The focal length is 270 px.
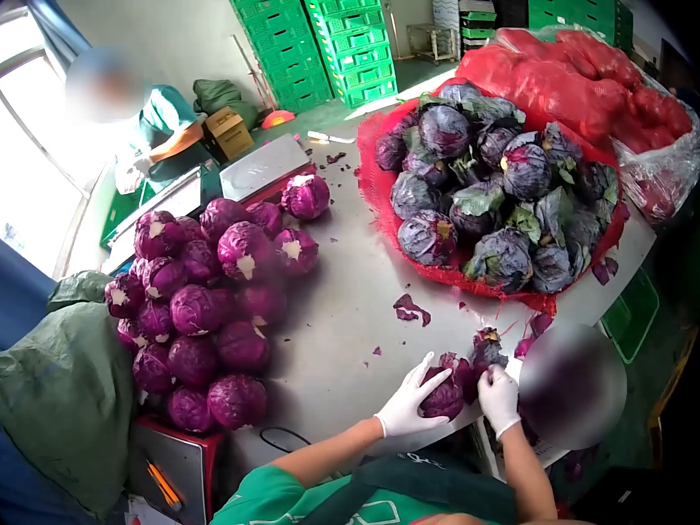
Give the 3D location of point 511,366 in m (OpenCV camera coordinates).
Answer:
(0.342, 0.214, 0.462)

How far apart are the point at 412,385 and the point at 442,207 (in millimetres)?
441

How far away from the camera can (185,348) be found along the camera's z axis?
0.434 m

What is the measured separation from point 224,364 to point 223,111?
2535mm

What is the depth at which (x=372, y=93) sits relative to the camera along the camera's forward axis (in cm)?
214.6

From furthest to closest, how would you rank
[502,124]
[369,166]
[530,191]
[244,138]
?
[244,138] → [369,166] → [502,124] → [530,191]

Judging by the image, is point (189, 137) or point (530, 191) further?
point (189, 137)

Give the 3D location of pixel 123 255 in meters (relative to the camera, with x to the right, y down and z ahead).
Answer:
(-1.080, -0.038, 0.951)

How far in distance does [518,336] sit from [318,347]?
0.451 metres

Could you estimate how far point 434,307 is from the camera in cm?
57.8

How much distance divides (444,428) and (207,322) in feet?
1.675

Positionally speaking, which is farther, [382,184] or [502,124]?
[382,184]

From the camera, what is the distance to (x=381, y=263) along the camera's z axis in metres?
0.667

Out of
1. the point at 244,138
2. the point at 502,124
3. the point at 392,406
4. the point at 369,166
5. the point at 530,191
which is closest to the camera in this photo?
the point at 392,406

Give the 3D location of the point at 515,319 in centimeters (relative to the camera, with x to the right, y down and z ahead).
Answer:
(37.6, 12.7, 51.8)

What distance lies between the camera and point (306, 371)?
544mm

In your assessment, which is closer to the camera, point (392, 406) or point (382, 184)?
point (392, 406)

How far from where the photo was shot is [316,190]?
0.686 metres

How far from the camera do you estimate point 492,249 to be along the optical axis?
1.597ft

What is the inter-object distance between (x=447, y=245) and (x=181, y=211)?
73.1cm

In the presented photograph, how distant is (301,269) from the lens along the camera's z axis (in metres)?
0.614

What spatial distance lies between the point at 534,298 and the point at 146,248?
0.871 m

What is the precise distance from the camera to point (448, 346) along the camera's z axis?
528mm
